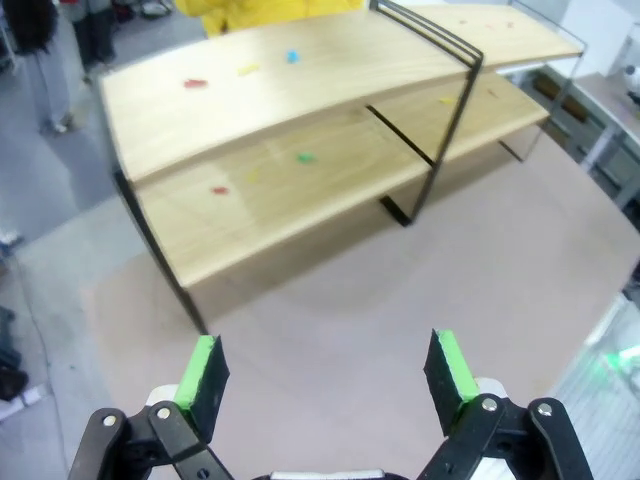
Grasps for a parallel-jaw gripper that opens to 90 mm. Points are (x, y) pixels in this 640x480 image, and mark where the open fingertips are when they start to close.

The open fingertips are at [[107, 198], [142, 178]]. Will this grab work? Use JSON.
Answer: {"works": false, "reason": "slips"}

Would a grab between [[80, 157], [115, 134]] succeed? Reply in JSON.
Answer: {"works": false, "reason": "slips"}

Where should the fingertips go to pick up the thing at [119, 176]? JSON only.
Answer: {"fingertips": [[94, 163], [129, 146]]}

